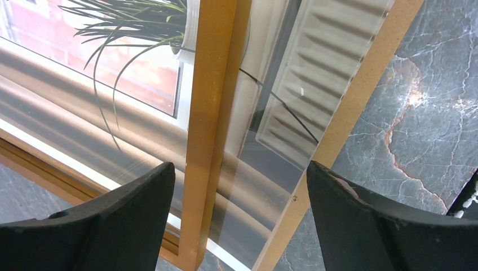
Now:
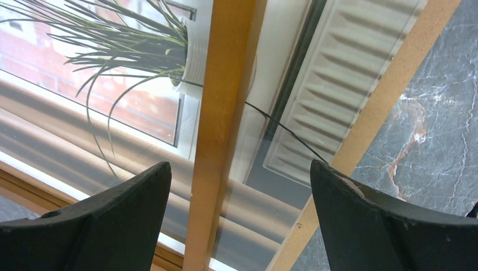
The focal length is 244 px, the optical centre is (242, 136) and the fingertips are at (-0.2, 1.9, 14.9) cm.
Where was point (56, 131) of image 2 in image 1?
[66, 106]
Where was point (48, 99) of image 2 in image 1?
[59, 73]
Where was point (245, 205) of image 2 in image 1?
[238, 182]
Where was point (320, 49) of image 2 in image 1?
[311, 8]
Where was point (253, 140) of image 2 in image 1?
[247, 110]
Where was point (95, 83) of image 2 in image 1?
[102, 54]
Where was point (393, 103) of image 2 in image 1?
[386, 63]
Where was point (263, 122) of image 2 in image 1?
[255, 90]
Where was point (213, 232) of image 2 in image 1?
[207, 208]
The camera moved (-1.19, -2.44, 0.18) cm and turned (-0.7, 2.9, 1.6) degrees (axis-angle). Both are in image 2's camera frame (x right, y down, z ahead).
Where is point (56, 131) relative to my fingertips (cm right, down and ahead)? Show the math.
Match in image 1: (66, 106)
Lens distortion: small
With the camera's turn undone = (66, 106) rotated by (0.7, -2.9, -1.6) degrees = (45, 107)
Parallax in y = 107 - 131 = -24 px
Pixels from centre = 107 - 136 = -29 px
Depth = (focal length · move down - pixels from centre · move ahead) / parallax = (244 · (-2.44) - (-29) · 0.18) / (-24) = (-595.36 - (-5.22)) / (-24) = -590.14 / (-24) = 24.6 cm
Right of the camera ≈ -19.1 cm
Down from the camera ≈ -0.5 cm
Offset = (right, down, depth) - fingertips = (-19.1, -0.5, 24.6) - (-0.2, 1.9, 14.9) = (-18.9, -2.4, 9.7) cm
Between the fingers? no
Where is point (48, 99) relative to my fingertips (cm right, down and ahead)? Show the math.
Match in image 1: (59, 73)
Lens distortion: small
With the camera's turn undone = (59, 73) rotated by (0.7, -2.9, -1.6) degrees = (36, 73)
Parallax in y = 73 - 99 = -26 px
Pixels from centre = 73 - 136 = -63 px
Depth = (focal length · move down - pixels from centre · move ahead) / parallax = (244 · (-2.44) - (-63) · 0.18) / (-26) = (-595.36 - (-11.34)) / (-26) = -584.02 / (-26) = 22.5 cm
Right of the camera ≈ -18.2 cm
Down from the camera ≈ -3.4 cm
Offset = (right, down, depth) - fingertips = (-18.2, -3.4, 22.5) - (-0.2, 1.9, 14.9) = (-18.0, -5.3, 7.6) cm
Between the fingers? no
